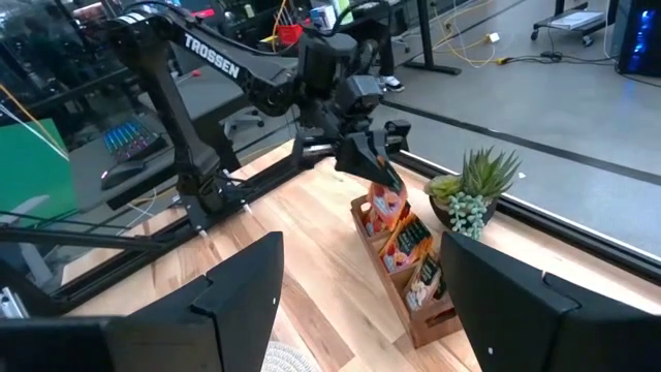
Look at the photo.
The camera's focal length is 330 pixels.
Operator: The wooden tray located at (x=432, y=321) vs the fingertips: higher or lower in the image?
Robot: lower
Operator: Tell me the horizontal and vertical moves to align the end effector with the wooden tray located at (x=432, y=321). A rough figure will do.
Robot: right: 10 cm, down: 23 cm
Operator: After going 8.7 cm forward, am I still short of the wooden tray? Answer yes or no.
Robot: yes
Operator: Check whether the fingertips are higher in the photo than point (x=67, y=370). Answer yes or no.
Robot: yes
